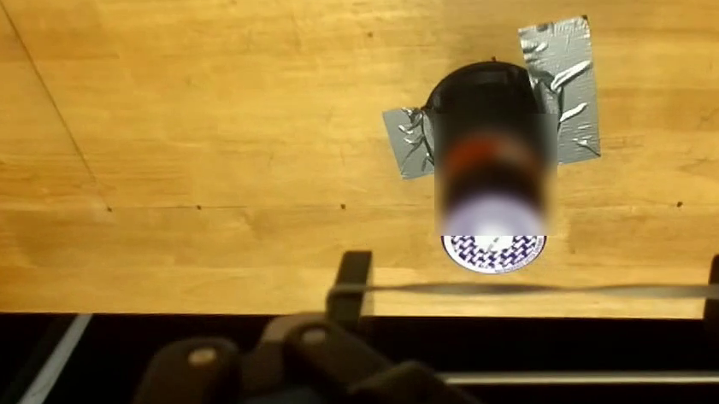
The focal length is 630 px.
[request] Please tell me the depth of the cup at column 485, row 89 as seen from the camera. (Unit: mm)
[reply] 450
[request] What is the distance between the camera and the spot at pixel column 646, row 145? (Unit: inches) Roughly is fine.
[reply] 19
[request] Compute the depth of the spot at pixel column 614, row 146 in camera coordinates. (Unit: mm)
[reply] 492
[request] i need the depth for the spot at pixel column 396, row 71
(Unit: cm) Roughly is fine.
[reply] 48
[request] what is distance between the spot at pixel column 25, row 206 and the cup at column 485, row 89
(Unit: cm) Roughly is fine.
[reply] 46
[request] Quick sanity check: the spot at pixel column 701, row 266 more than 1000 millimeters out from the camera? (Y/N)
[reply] N
